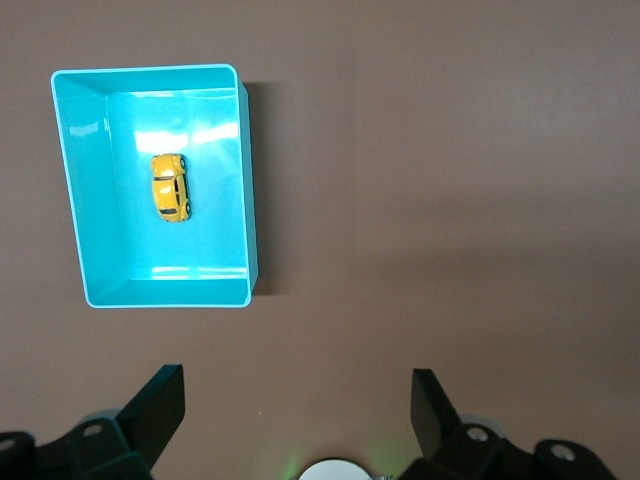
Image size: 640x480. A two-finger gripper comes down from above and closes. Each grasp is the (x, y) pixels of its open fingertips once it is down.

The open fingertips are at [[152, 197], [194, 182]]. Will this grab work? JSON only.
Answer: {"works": true}

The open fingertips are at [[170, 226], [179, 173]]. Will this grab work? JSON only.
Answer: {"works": false, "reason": "finger_hits_object"}

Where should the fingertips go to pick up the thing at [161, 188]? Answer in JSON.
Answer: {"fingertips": [[149, 203], [201, 193]]}

